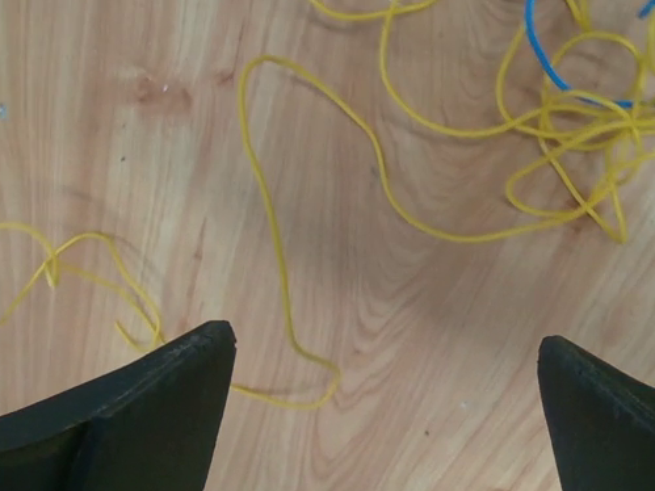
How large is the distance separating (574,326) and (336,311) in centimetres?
9.6

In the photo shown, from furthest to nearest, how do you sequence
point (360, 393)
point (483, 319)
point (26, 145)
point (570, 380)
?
point (26, 145) → point (360, 393) → point (483, 319) → point (570, 380)

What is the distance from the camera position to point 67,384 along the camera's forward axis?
308 mm

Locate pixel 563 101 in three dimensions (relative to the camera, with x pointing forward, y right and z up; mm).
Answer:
(185, 80, 48)

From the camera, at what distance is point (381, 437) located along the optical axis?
25.1cm

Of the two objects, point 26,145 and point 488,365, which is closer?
point 488,365

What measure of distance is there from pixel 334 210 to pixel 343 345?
2.35 inches

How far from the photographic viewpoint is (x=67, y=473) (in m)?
0.077

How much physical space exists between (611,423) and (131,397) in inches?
3.26

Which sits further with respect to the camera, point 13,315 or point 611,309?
point 13,315

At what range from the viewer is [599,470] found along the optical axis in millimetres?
99

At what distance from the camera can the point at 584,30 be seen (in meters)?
0.177

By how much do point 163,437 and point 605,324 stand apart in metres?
0.164

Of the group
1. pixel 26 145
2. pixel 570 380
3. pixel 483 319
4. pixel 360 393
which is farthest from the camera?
pixel 26 145

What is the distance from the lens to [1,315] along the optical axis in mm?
309

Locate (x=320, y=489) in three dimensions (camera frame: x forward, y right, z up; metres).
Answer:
(0.272, -0.003, -0.119)

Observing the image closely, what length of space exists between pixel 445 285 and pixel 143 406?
14.4 centimetres

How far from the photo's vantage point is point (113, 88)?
244mm

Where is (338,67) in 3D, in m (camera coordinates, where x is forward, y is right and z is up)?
(0.209, 0.004, 0.064)

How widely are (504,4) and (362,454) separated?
19.5 cm

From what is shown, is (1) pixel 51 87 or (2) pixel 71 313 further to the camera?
(2) pixel 71 313

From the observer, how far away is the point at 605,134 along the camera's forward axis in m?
0.183

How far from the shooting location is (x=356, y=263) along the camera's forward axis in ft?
0.754
